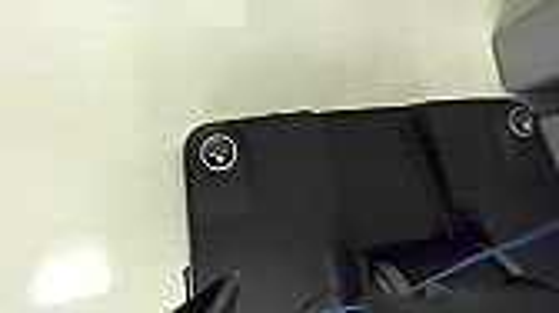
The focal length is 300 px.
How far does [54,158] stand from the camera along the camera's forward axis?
26.27 inches

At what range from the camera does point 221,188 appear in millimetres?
437

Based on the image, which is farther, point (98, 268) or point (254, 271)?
point (98, 268)

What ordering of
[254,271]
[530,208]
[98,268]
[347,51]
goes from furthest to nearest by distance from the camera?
[347,51] → [98,268] → [530,208] → [254,271]

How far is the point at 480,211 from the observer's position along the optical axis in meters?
0.48

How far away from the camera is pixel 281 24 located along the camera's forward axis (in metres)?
0.82

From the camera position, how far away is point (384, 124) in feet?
1.80

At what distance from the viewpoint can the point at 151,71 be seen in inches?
28.66

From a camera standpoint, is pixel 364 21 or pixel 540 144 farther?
pixel 364 21

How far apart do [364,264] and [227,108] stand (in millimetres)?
500

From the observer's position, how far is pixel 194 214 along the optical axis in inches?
16.71

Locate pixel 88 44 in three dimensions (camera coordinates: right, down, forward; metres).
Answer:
(-0.453, -0.266, 0.715)

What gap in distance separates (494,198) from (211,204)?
455mm

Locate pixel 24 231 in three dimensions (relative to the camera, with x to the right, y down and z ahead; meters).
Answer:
(-0.537, 0.157, 0.638)

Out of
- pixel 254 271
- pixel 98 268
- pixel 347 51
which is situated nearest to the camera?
pixel 254 271

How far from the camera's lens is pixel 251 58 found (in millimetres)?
781

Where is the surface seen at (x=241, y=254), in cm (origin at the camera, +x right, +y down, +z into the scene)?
(-5.3, 13.6, 42.0)

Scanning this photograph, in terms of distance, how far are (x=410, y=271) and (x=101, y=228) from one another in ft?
2.04

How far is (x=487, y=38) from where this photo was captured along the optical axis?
0.94 m

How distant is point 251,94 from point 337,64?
0.26 metres

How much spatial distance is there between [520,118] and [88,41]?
0.92 meters

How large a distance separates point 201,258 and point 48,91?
576mm
